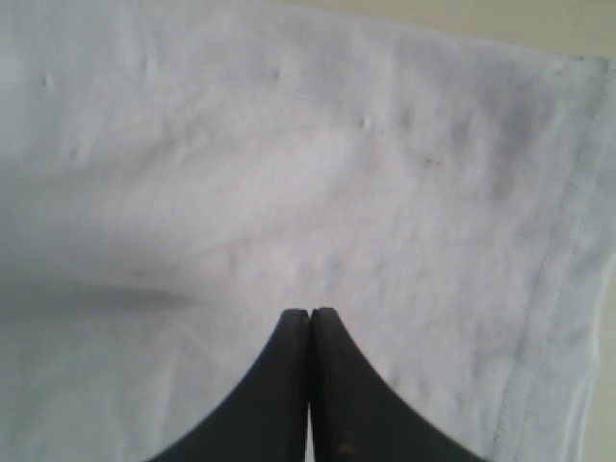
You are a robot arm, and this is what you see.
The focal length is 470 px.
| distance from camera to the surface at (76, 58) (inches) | 6.0 |
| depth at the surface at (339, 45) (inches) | 6.7 |
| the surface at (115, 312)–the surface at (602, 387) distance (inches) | 6.4 |
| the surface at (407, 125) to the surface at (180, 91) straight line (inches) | 3.2 |
